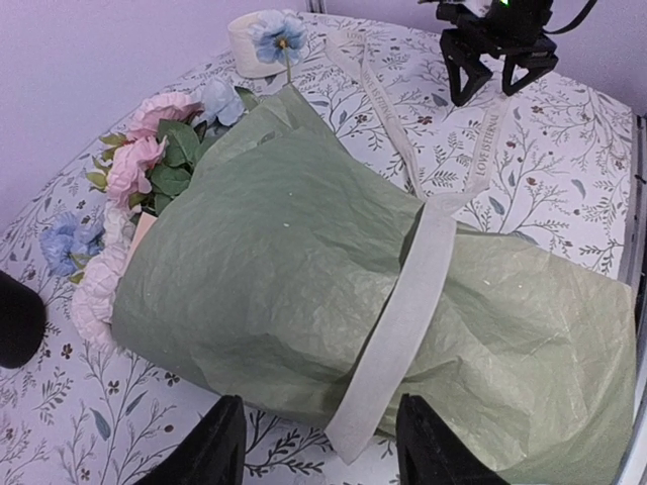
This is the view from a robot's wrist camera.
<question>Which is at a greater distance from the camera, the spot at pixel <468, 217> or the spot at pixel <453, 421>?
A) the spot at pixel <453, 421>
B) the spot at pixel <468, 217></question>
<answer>B) the spot at pixel <468, 217></answer>
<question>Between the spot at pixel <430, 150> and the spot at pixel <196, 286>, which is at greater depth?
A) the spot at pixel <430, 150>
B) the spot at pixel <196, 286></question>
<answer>A) the spot at pixel <430, 150></answer>
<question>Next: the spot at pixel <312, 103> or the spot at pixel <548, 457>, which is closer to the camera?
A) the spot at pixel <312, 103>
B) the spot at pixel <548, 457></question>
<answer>B) the spot at pixel <548, 457></answer>
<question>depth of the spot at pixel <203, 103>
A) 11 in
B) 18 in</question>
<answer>A) 11 in</answer>
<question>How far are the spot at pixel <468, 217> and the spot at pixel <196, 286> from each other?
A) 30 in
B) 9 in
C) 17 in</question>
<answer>B) 9 in</answer>
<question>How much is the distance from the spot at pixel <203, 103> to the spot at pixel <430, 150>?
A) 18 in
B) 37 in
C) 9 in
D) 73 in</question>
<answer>C) 9 in</answer>
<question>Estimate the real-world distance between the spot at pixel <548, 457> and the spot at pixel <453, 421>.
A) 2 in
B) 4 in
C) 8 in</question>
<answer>A) 2 in</answer>
